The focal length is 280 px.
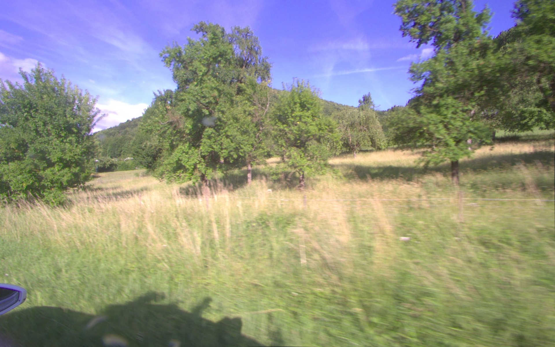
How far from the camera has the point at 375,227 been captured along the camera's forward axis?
244 inches

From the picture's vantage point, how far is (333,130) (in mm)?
15898

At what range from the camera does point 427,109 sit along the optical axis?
11.6 meters

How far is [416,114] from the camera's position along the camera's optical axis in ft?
36.7

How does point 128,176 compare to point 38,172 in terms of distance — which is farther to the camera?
point 128,176

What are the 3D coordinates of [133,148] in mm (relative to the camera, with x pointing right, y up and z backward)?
(-25314, 5152, -49621)

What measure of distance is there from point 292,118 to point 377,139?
24.2 meters

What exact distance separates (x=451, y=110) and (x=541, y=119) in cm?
2579

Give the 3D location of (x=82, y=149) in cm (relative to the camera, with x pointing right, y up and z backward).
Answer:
(-927, 134, -1345)

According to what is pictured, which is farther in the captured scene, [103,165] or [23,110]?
[103,165]

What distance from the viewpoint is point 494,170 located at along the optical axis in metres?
13.7

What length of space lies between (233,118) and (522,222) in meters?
13.0

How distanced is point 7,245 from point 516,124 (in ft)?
144

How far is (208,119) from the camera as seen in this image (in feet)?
44.5

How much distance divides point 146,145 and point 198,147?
38809 mm

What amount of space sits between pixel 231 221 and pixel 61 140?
10886 mm

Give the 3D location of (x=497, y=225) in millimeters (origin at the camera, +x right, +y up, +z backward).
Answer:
(4682, -953, -6065)

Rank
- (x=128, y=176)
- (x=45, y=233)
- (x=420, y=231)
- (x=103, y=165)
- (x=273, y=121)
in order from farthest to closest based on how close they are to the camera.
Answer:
(x=103, y=165), (x=128, y=176), (x=273, y=121), (x=45, y=233), (x=420, y=231)

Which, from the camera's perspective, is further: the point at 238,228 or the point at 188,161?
the point at 188,161

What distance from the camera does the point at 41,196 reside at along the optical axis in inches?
525

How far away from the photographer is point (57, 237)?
249 inches

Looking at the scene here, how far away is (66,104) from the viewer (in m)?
13.3

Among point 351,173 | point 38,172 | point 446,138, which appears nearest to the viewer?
point 446,138
